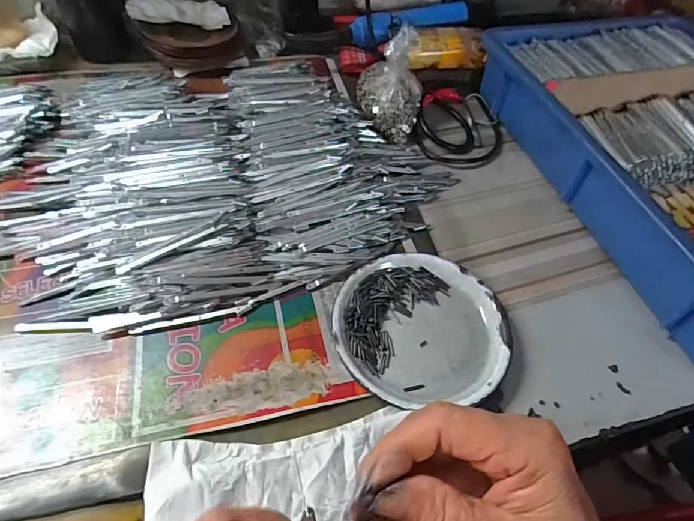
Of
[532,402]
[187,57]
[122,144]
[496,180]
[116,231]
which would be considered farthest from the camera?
[187,57]

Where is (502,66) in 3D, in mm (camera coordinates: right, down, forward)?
(173, -216, 486)

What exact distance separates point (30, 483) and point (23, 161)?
310 mm

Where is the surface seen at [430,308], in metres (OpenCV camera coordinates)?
(0.068, 0.040, 0.358)

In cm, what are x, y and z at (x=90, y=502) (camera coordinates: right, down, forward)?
(-15.3, 14.5, 26.1)

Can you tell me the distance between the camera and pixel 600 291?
1.258 feet

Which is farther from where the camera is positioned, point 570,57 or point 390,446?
point 570,57

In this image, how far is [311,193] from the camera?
0.390 m

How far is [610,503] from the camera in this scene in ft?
2.771

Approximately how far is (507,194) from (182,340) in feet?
1.114

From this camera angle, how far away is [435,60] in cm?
51.9

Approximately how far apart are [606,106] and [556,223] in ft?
0.578

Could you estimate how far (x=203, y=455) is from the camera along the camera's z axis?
0.279 metres

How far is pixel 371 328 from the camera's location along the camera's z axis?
1.111 ft

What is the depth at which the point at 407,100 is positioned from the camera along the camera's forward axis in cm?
48.6

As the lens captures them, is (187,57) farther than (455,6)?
No

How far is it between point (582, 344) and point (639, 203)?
0.400 feet

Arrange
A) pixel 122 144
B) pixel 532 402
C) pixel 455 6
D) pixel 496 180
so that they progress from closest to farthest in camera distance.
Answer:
pixel 532 402 < pixel 122 144 < pixel 496 180 < pixel 455 6

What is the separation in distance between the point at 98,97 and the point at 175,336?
0.993 ft

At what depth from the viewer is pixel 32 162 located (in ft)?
1.403

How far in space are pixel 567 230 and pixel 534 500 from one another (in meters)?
0.326

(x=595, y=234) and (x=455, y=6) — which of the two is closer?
(x=595, y=234)

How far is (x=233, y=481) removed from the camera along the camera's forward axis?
26.3cm
